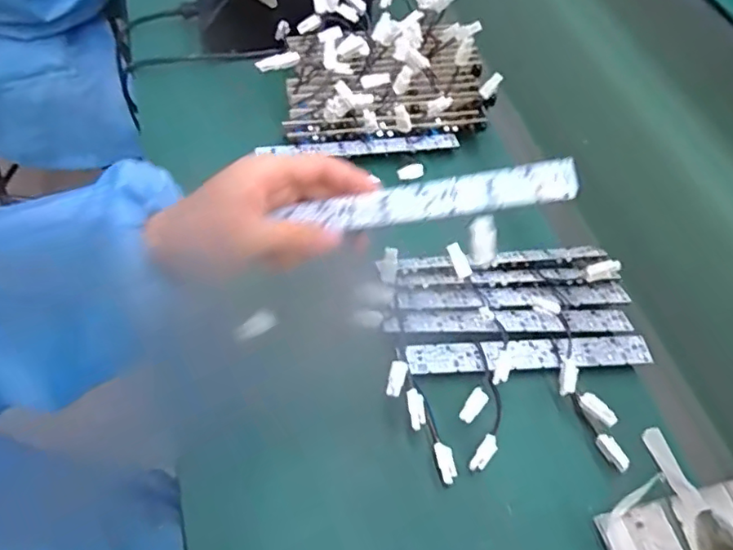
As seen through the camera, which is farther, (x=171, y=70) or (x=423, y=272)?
(x=171, y=70)

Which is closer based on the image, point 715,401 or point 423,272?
point 423,272

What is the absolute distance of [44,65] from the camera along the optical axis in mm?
944

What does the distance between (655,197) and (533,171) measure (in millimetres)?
487

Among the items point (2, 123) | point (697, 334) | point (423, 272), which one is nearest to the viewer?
point (423, 272)

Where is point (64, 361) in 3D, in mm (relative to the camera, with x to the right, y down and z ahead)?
(-210, 61, 399)

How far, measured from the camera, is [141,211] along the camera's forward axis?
351mm

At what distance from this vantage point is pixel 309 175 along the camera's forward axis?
1.190 ft

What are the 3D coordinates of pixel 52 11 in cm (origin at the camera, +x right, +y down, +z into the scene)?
(-48.3, -40.6, 88.0)

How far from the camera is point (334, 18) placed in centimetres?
58.6

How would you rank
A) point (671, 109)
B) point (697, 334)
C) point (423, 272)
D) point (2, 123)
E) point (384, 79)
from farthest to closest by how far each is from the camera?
point (2, 123) → point (671, 109) → point (697, 334) → point (384, 79) → point (423, 272)

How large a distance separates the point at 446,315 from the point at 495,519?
14.9 cm

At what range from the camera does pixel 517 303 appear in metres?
0.457

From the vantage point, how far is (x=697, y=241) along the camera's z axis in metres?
0.686

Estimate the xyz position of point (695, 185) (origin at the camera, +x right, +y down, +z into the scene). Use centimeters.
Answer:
(40.9, -11.1, 71.1)

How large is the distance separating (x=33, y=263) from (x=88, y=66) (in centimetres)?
74.1

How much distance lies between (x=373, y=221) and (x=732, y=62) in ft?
2.046

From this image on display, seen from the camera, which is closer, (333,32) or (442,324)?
(442,324)

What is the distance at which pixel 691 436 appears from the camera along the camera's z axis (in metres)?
0.584

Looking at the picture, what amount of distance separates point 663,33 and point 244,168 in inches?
27.22

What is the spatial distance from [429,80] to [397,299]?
0.845 ft

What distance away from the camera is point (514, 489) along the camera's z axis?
38.8 centimetres

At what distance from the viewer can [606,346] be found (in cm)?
44.0
